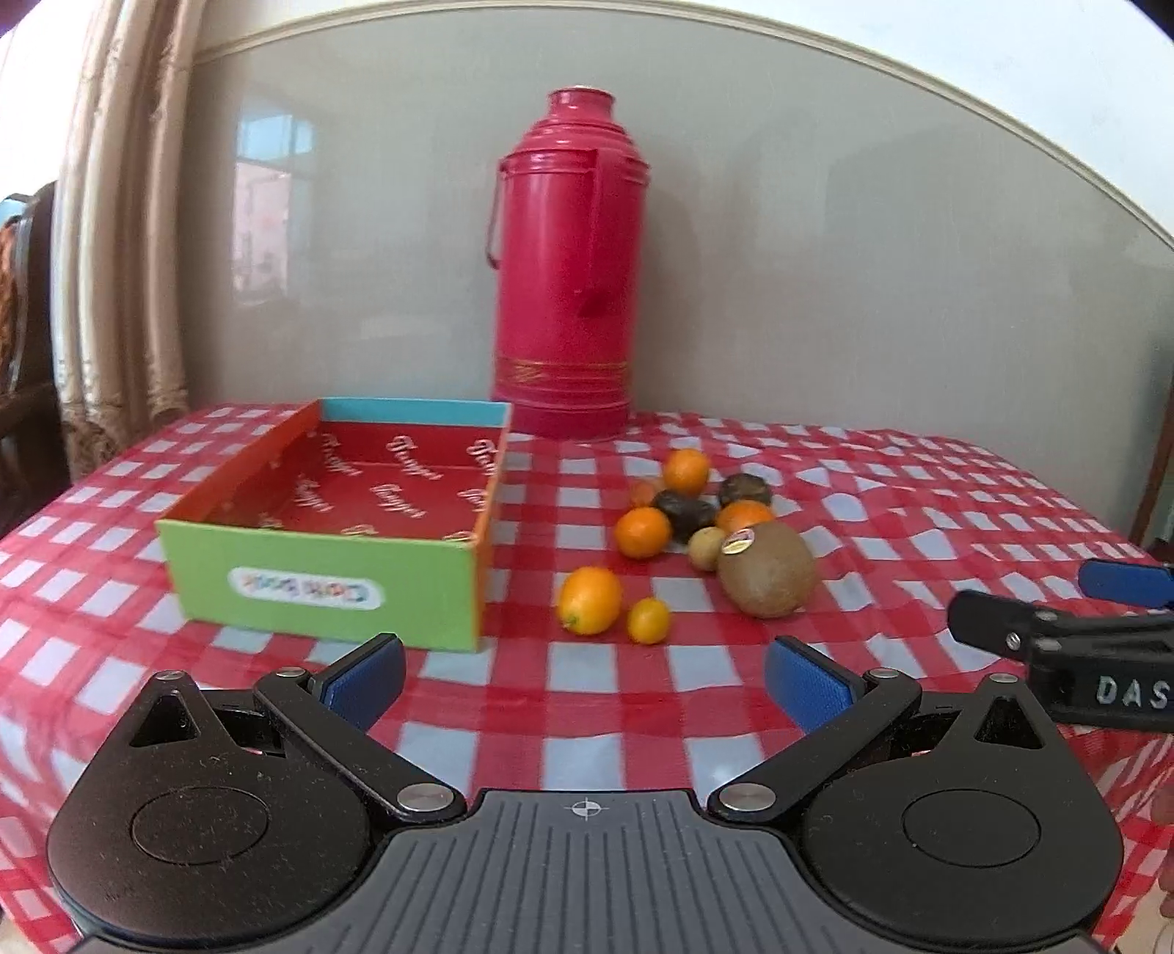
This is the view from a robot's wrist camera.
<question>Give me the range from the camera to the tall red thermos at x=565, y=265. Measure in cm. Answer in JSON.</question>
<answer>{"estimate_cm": 46}</answer>
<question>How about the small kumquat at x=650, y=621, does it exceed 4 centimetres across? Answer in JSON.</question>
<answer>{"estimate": false}</answer>
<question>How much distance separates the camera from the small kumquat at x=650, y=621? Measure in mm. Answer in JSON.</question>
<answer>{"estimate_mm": 255}</answer>
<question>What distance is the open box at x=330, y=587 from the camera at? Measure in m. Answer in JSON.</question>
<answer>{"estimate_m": 0.22}</answer>
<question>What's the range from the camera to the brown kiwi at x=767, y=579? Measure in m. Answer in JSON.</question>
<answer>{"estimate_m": 0.27}</answer>
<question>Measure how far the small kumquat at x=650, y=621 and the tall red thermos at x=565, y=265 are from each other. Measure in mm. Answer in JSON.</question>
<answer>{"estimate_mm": 346}</answer>
